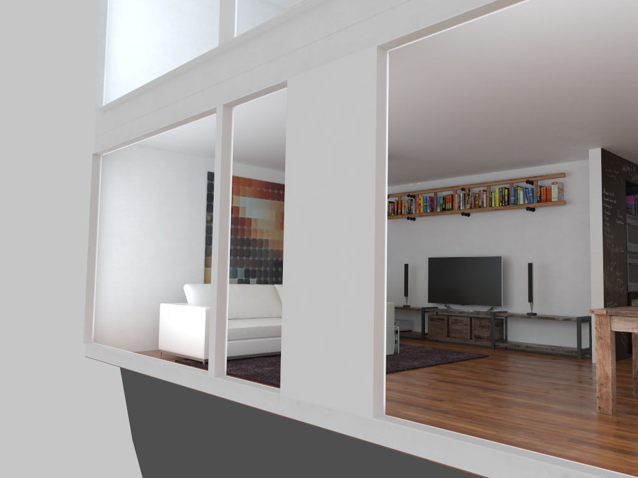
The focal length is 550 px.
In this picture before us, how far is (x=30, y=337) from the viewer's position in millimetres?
6953

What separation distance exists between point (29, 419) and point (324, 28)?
18.7 ft

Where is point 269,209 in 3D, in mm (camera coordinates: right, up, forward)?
(-726, 434, 8104)

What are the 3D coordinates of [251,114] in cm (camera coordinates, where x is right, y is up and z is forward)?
(-66, 122, 539)

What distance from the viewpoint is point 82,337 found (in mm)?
7465

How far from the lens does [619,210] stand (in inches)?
268

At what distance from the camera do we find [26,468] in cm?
620

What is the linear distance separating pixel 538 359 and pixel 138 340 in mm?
4797

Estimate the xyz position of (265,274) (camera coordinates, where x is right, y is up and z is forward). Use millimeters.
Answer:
(-780, -519, 8000)

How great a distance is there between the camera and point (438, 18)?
298cm

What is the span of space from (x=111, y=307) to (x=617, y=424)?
522 centimetres

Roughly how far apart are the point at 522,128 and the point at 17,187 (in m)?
6.18

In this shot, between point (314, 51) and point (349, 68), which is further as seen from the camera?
point (314, 51)

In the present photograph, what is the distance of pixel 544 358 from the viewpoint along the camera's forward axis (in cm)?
666

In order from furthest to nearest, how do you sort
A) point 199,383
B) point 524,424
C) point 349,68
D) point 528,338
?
1. point 528,338
2. point 199,383
3. point 524,424
4. point 349,68

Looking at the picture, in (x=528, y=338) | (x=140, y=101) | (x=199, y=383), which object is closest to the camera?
(x=199, y=383)

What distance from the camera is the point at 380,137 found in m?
3.15

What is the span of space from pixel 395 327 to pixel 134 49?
4666mm

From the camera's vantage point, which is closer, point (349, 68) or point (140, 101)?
point (349, 68)

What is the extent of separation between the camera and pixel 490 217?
8.06 m

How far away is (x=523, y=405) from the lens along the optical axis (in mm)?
4134

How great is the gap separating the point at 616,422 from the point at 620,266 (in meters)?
3.64
